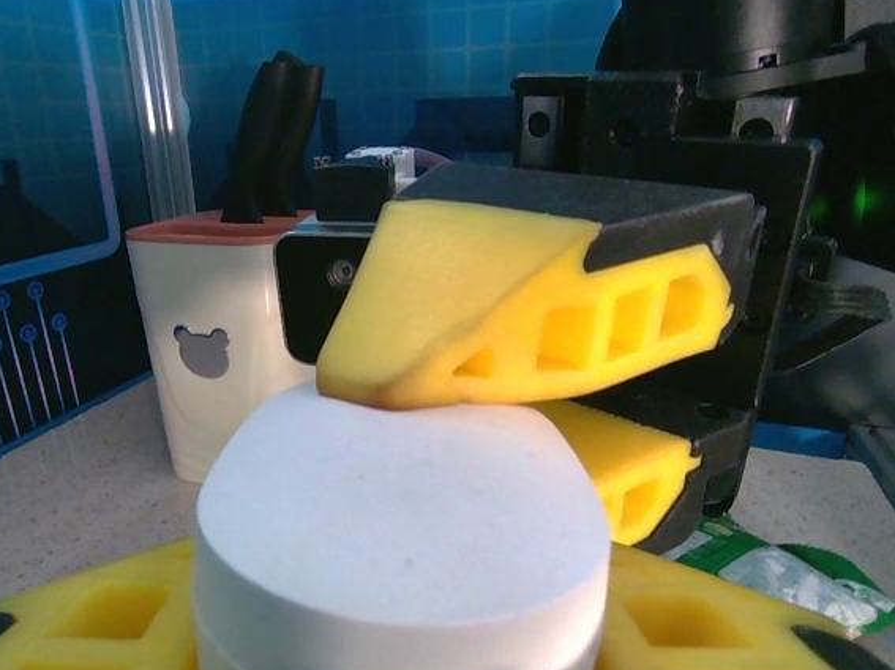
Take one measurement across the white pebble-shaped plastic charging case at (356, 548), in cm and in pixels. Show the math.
Real size ≈ 3.5 cm
Edges: (196, 548), (608, 548)
Size in pixels = 608 − 196 = 412 px
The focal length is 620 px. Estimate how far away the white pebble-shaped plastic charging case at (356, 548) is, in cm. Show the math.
Distance = focal length × real size ÷ size in pixels = 620 × 3.5 ÷ 412 = 5.3 cm
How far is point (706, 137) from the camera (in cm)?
11.3
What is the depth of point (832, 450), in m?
0.556
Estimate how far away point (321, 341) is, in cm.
18.4
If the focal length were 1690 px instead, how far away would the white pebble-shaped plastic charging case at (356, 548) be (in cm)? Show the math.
Distance = focal length × real size ÷ size in pixels = 1690 × 3.5 ÷ 412 = 14.4 cm
